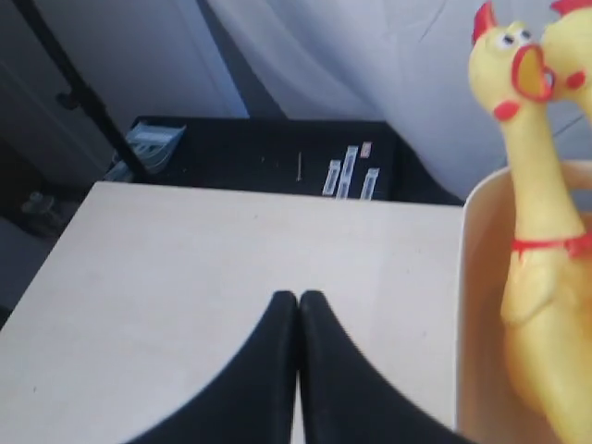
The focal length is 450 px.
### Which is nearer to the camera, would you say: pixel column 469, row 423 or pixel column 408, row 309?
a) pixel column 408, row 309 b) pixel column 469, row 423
b)

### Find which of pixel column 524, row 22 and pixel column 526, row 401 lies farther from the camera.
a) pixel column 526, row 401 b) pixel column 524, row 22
b)

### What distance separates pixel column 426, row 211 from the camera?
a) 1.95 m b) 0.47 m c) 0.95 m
b)

